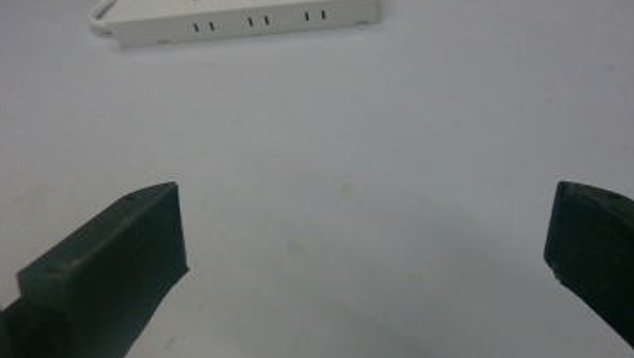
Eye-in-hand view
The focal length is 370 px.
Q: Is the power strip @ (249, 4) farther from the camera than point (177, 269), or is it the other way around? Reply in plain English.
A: Looks like the power strip @ (249, 4).
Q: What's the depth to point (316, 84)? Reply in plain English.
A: The camera is 25 cm from point (316, 84).
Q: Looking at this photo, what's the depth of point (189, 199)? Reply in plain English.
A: Somewhere near 21 cm.
